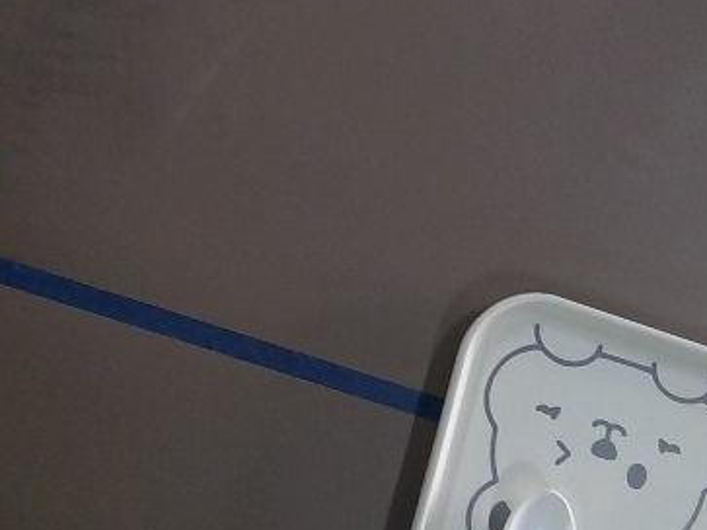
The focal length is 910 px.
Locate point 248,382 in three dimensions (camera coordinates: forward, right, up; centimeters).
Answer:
(36.3, -4.2, -4.7)

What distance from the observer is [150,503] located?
0.35 meters

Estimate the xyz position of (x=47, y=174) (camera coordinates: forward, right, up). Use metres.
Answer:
(0.354, -0.121, 0.036)

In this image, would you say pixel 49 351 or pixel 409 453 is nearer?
pixel 49 351

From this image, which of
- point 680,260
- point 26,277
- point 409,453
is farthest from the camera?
point 680,260

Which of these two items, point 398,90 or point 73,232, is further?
point 398,90

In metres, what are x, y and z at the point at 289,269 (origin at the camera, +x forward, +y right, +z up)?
(0.370, -0.026, -0.002)

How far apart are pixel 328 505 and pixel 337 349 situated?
0.203 ft

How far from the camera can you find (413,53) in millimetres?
386

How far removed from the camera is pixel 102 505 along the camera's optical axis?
35.0cm

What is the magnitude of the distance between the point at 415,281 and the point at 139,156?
0.12 meters

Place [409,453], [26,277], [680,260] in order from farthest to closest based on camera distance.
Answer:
[680,260] → [409,453] → [26,277]

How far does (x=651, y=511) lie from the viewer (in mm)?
390

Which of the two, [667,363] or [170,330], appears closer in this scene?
[170,330]

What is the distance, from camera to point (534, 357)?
38.5 cm

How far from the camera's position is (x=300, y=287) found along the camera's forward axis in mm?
370

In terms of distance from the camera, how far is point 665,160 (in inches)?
15.96

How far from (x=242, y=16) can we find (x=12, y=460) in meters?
0.20

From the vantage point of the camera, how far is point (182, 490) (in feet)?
1.17

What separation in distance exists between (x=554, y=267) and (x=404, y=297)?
0.07 meters

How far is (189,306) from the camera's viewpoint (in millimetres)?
361

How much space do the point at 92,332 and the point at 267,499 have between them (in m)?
0.10
